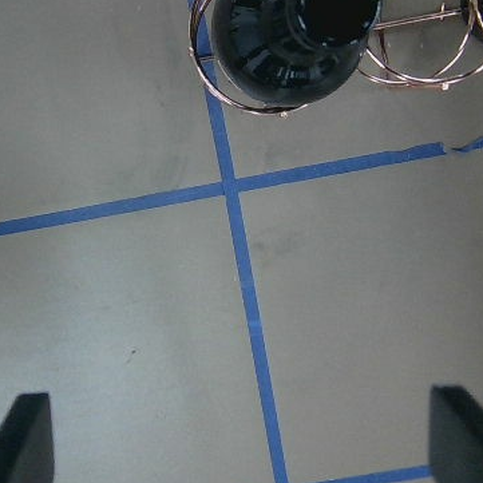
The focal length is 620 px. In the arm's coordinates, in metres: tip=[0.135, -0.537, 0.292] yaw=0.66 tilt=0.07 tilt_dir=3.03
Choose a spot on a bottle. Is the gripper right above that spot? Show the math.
Bottle: at (296, 14)
Going straight down, the gripper lands at: (227, 234)
Offset right in the picture: about 0.020 m
Offset up in the picture: about 0.105 m
Picture right, in the arm's axes = (cos(yaw), sin(yaw)) = (cos(0.66), sin(0.66)) = (0.790, 0.613)
Picture up, in the arm's axes = (-sin(yaw), cos(yaw)) = (-0.613, 0.790)
Move = offset right * picture right + offset up * picture up = 0.020 * (0.790, 0.613) + 0.105 * (-0.613, 0.790) = (-0.049, 0.095) m
Target = tip + move = (0.135, -0.537) + (-0.049, 0.095) = (0.086, -0.442) m
Length of the move = sqrt((-0.049)^2 + 0.095^2) = 0.107 m
Lined up (within 0.02 m)? 0.107 >= 0.02, so no
